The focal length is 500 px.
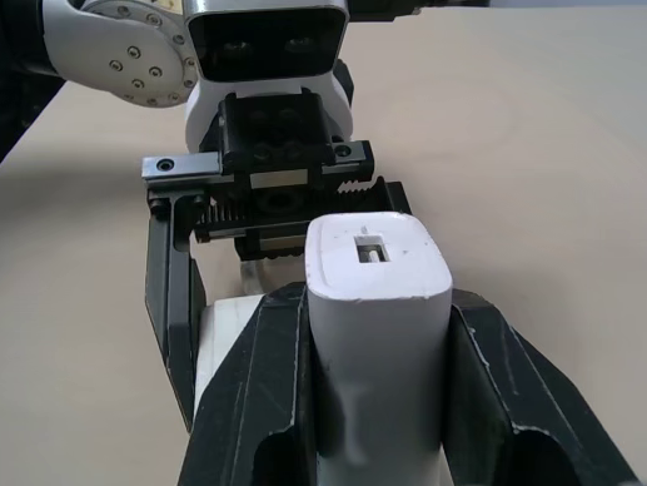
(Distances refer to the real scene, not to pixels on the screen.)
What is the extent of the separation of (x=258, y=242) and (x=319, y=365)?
102 mm

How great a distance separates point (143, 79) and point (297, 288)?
0.179 metres

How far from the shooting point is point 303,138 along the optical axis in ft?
0.510

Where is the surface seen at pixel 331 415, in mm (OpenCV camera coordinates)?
(1, 27, 76)

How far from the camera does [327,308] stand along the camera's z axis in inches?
2.75

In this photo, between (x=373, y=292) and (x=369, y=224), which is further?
(x=369, y=224)

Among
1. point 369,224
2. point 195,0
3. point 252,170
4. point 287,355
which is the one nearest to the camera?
point 287,355

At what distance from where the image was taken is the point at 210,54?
0.452 ft

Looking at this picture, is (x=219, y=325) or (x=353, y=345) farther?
(x=219, y=325)

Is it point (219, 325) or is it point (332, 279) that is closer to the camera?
point (332, 279)

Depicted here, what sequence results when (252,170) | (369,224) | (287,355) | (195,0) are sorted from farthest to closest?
1. (252,170)
2. (195,0)
3. (369,224)
4. (287,355)

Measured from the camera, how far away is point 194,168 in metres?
0.152

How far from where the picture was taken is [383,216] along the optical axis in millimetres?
94

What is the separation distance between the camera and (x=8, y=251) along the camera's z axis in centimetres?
22.7

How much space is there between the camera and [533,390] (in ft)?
0.204

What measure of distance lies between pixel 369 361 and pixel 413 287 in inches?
0.49

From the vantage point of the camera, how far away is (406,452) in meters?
0.079

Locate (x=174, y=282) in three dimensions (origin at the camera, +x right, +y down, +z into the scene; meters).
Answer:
(-0.041, 0.011, 0.135)

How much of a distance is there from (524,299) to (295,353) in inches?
6.02

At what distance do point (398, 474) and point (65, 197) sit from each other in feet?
0.804

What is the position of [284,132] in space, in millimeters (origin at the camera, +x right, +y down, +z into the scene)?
(-12, -35, 155)

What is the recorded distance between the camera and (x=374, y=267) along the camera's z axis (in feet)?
0.250
